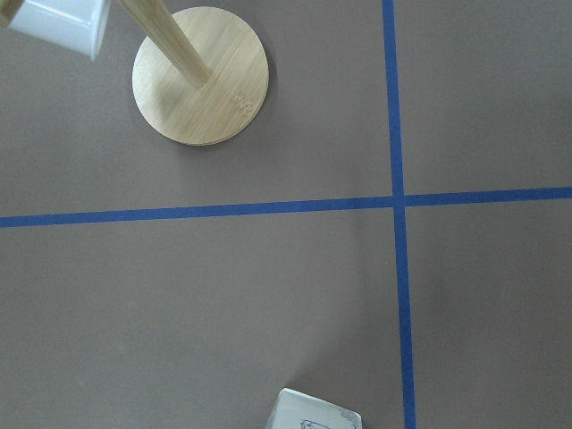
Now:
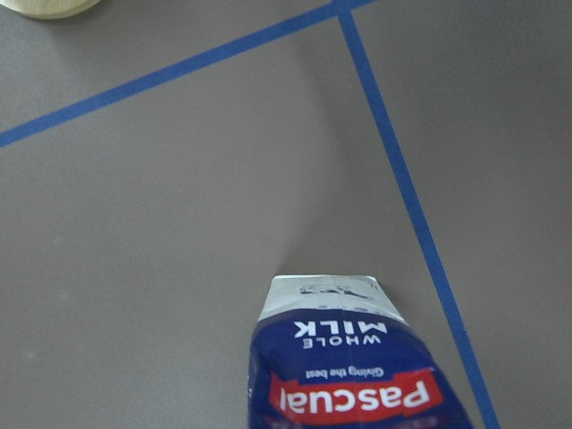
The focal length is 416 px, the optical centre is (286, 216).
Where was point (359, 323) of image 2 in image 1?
out of view
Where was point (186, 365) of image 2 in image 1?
out of view
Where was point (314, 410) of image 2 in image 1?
out of view
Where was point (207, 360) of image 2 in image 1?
out of view
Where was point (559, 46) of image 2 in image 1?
[508, 281]
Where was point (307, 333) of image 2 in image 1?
out of view
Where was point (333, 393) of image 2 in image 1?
out of view
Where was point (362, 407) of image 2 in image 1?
out of view
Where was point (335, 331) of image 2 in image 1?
out of view
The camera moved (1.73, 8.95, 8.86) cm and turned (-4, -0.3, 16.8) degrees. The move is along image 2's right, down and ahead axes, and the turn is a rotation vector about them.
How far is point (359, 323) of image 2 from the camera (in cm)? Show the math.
Same point in image 1: out of view, so can't triangulate
Depth ≈ 16.9 cm
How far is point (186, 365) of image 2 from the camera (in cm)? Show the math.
Same point in image 1: out of view, so can't triangulate
Depth ≈ 30.4 cm
